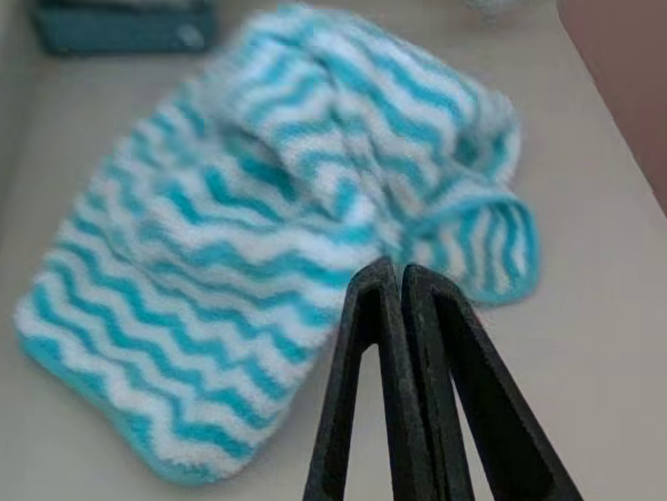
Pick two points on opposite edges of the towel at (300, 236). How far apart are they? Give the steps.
True size ≈ 21.4 cm
Opposite edges: (107, 415), (471, 80)
Apparent size = √((471 − 107)² + (415 − 80)²) = 495 px
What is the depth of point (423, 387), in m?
0.101
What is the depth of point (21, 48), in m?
0.425
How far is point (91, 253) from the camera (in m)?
0.354
